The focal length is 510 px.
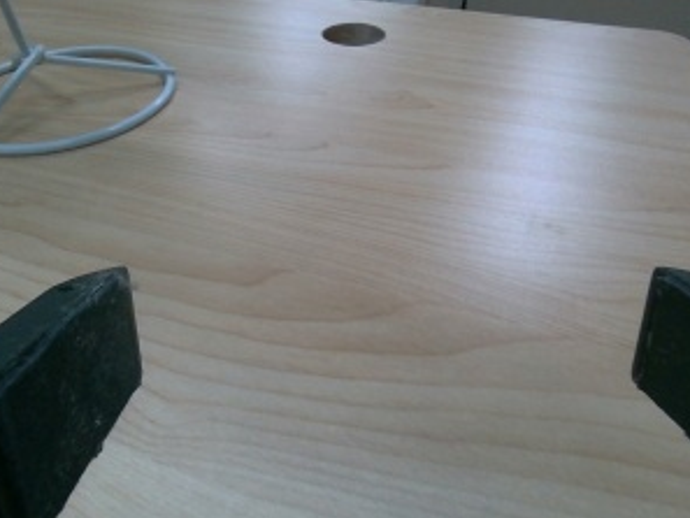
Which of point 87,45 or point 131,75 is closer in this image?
point 131,75

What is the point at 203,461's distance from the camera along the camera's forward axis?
0.149 metres

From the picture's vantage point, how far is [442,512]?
0.139 meters

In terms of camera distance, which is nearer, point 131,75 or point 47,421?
point 47,421

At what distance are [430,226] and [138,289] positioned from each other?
0.125 metres

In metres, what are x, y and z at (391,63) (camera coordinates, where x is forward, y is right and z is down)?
(0.350, 0.032, -0.136)

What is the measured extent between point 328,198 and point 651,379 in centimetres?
17.1

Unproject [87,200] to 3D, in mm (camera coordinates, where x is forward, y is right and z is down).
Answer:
(238, -122, -28)

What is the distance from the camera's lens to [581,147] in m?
0.274

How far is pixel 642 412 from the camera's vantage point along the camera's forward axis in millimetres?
161

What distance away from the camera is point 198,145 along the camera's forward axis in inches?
10.76

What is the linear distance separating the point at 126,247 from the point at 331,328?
3.85 inches

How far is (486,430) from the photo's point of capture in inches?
6.14

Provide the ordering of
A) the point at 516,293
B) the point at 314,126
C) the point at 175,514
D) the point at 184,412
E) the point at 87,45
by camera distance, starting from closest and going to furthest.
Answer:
1. the point at 175,514
2. the point at 184,412
3. the point at 516,293
4. the point at 314,126
5. the point at 87,45

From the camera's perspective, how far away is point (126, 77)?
0.334 m

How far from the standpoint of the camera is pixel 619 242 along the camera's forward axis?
8.63 inches

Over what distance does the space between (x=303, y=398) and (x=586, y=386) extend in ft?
0.309

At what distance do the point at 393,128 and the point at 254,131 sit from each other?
79 mm

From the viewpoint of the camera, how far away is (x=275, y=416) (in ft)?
0.521

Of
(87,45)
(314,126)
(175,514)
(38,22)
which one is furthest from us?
(38,22)

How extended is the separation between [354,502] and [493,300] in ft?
0.304

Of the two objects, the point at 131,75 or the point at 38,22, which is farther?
the point at 38,22

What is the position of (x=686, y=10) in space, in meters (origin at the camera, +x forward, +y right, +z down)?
(1.237, 0.844, -0.615)
